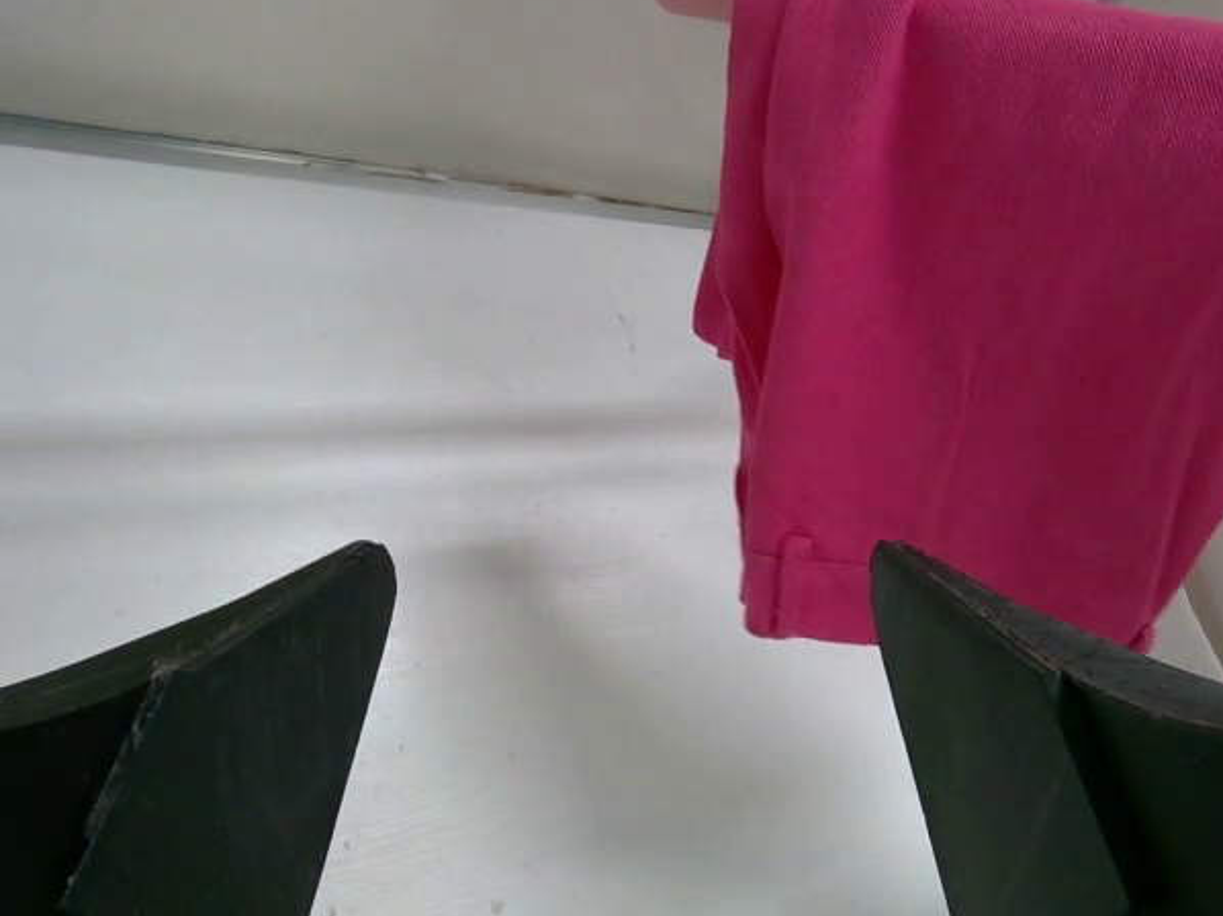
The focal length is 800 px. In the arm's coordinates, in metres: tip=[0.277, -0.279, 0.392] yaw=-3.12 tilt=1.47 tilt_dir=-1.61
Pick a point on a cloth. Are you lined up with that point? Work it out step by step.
Cloth: at (1003, 299)
Where the gripper would land if lowered vertically: (336, 831)
Error right in the image ≈ 0.159 m
Error up in the image ≈ 0.148 m
Image right, in the arm's axes = (cos(yaw), sin(yaw)) = (cos(-3.12), sin(-3.12)) = (-1.000, -0.022)
Image up, in the arm's axes = (-sin(yaw), cos(yaw)) = (0.022, -1.000)
Move = error right × image right + error up × image up = 0.159 × (-1.000, -0.022) + 0.148 × (0.022, -1.000) = (-0.156, -0.151) m
New position = tip + move = (0.277, -0.279) + (-0.156, -0.151) = (0.121, -0.430) m
Distance to move = √((-0.156)² + (-0.151)²) = 0.217 m
Lined up (within 0.02 m)? 0.217 ≥ 0.02, so no
